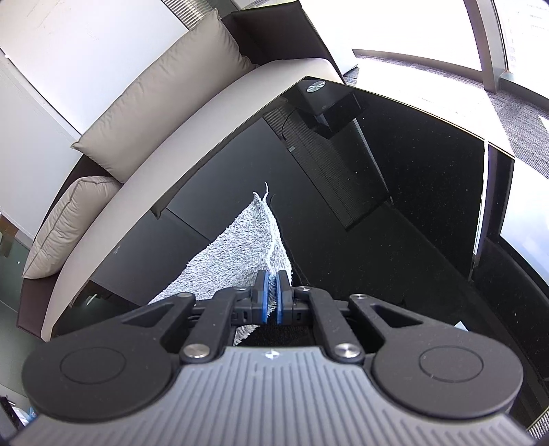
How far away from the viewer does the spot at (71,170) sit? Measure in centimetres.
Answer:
about 125.2 cm
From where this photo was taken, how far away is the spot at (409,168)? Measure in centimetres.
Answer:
about 21.6 cm
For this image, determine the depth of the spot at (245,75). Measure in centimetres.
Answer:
about 101.6 cm
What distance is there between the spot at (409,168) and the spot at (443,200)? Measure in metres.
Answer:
about 0.051 m
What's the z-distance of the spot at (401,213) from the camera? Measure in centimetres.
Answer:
about 19.9 cm
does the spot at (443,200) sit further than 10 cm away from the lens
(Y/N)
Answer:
Y
